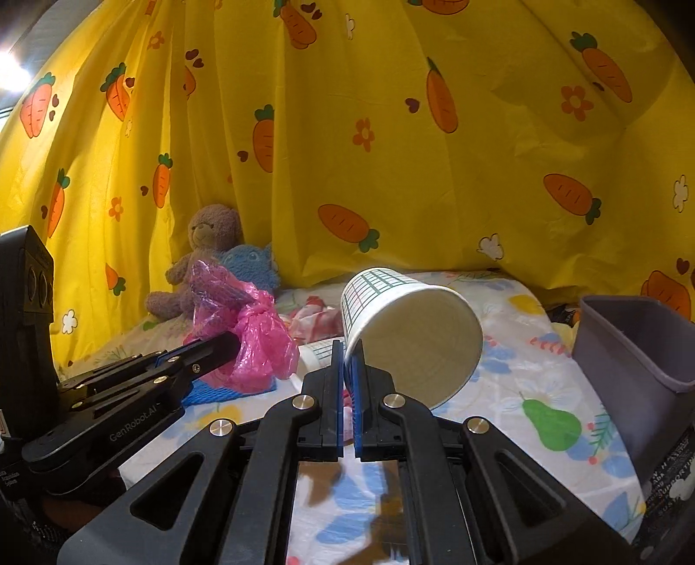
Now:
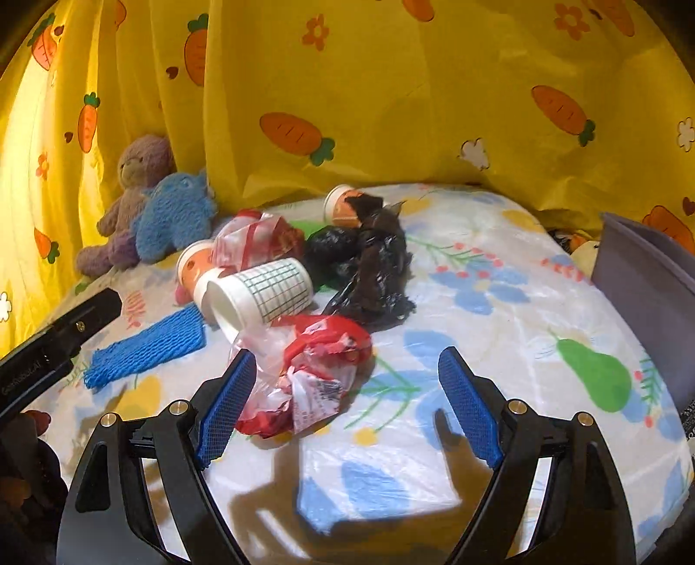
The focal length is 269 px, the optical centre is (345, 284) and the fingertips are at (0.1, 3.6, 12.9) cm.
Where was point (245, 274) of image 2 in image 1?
[313, 345]
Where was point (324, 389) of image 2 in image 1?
[354, 418]
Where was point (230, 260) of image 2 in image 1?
[302, 335]
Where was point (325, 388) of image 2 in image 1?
[354, 417]
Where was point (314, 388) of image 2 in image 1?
[351, 416]
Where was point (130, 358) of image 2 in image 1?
[214, 390]
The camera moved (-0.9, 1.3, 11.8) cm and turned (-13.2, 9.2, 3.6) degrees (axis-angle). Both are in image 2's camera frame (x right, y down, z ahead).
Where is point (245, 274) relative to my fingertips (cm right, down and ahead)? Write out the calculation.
In image 1: (313, 345)
Lens distortion: too large to triangulate
Depth by eye ~ 20.5 cm
Right of the camera ~ -8.0 cm
Down from the camera ~ -0.8 cm
From the fingertips = (right, down, depth) - fingertips = (-8.0, -0.8, 20.5) - (0.1, 3.6, 12.9) = (-8.1, -4.4, 7.6) cm
Would the fingertips close on that exact spot? no
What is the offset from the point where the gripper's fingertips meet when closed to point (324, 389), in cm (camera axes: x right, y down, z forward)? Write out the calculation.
In image 1: (354, 418)
Lens distortion: too large to triangulate
Depth by eye ~ 14.7 cm
Right of the camera ~ -1.2 cm
Down from the camera ~ 6.1 cm
From the fingertips = (right, down, depth) - fingertips = (-1.2, 6.1, 14.7) - (0.1, 3.6, 12.9) = (-1.3, 2.5, 1.8) cm
Would the fingertips close on that exact spot? no
